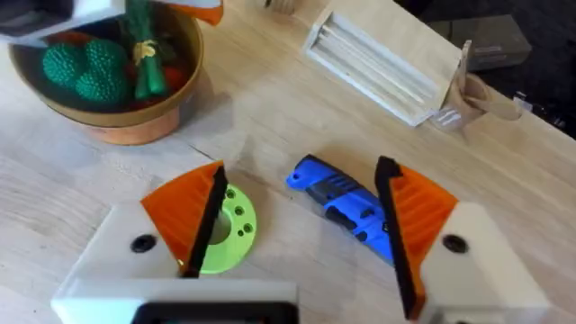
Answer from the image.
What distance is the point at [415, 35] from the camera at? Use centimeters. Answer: 42.8 centimeters
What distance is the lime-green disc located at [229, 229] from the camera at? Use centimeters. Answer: 32.2 centimeters
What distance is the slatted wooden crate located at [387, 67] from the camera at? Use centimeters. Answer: 41.9 centimeters
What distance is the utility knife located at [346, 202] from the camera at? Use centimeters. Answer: 33.6 centimeters
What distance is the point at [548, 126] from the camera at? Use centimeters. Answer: 51.2 centimeters
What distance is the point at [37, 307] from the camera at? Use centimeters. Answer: 27.7 centimeters
